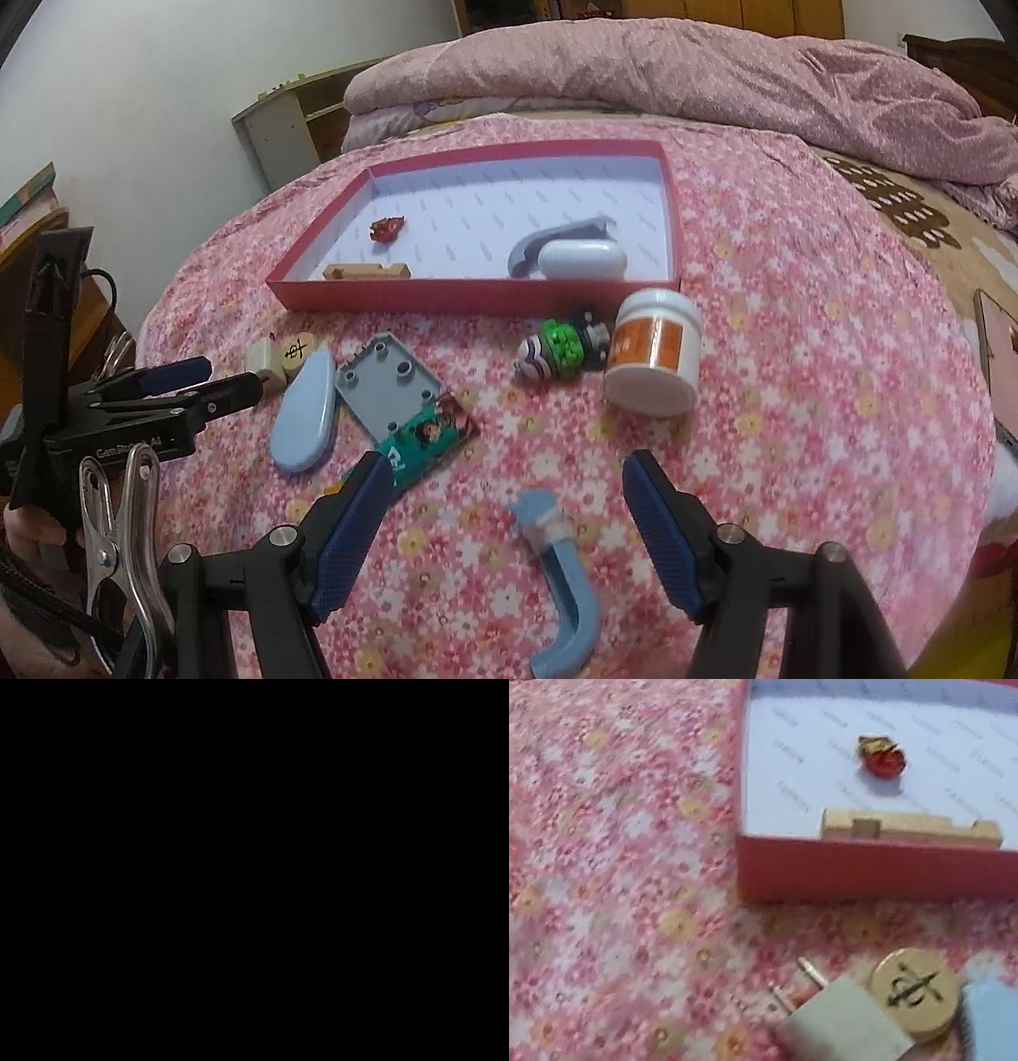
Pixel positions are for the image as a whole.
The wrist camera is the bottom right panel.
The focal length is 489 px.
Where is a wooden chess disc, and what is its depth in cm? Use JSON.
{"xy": [914, 992], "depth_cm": 15.1}
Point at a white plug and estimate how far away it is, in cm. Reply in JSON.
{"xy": [849, 1045], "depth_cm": 12.8}
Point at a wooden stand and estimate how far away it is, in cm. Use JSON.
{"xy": [911, 826], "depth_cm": 19.0}
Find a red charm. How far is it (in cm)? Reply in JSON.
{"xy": [883, 760], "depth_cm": 21.5}
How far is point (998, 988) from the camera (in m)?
0.15
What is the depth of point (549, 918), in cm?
16.8
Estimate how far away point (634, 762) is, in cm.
20.9
